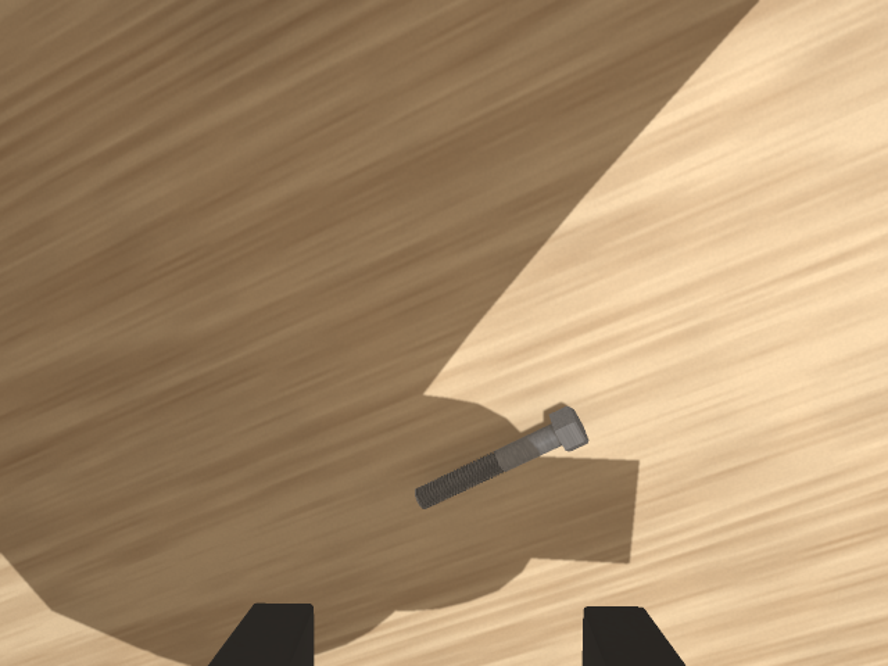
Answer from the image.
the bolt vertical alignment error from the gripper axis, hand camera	up: 12 mm
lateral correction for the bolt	right
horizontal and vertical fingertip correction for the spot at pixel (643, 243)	right: 44 mm, up: 63 mm
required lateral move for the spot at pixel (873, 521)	right
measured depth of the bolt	165 mm
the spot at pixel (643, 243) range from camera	156 mm
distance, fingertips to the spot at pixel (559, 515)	81 mm
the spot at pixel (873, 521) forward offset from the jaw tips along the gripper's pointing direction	65 mm
